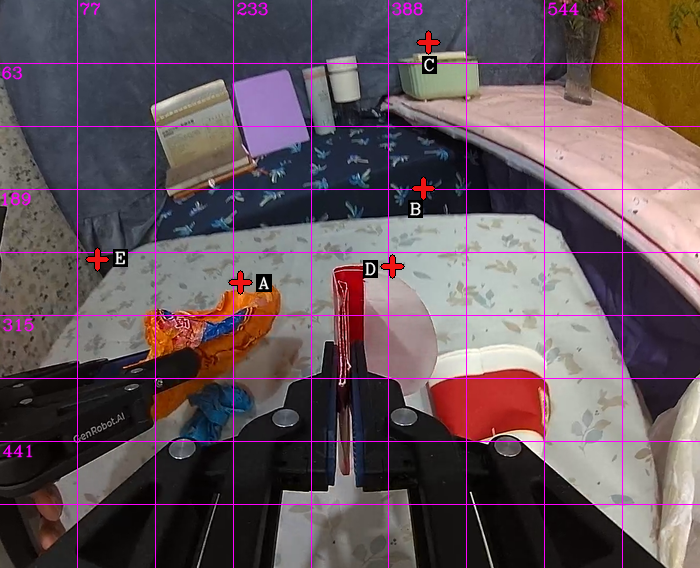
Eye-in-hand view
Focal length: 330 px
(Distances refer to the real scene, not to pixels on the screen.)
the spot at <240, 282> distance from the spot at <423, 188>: 451 mm.
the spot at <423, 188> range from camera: 661 mm.
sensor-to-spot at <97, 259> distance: 728 mm.
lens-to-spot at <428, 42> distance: 734 mm.
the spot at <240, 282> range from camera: 364 mm.
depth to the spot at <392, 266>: 337 mm.
